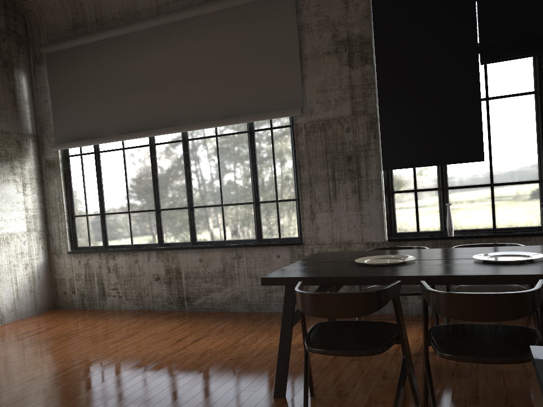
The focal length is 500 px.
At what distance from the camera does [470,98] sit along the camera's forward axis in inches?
238

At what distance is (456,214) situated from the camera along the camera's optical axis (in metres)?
6.22

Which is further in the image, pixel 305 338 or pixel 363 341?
pixel 305 338

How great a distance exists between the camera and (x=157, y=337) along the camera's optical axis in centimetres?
622

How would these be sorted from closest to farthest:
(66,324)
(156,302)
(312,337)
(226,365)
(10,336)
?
1. (312,337)
2. (226,365)
3. (10,336)
4. (66,324)
5. (156,302)

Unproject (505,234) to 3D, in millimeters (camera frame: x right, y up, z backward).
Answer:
(2764, -372, -5876)

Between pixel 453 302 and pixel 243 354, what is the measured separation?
287 centimetres

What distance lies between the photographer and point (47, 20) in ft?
27.8

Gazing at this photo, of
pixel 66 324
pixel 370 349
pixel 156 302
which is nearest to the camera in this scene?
pixel 370 349

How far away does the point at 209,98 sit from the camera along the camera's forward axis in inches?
288

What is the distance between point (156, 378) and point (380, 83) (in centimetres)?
443

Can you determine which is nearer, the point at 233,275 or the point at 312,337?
the point at 312,337

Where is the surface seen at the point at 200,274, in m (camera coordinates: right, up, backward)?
(-1.09, -1.09, -7.54)

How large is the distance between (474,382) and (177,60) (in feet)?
19.2

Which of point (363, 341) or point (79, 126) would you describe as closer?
point (363, 341)

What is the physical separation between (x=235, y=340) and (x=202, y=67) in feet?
13.0

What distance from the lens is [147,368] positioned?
198 inches

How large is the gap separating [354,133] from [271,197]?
1.50 metres

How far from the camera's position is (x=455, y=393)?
385cm

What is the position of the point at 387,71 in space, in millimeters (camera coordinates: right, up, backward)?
(1475, 1672, -6395)

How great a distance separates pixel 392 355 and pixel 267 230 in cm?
288

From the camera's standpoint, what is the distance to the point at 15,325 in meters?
7.55

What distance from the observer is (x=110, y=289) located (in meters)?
8.21
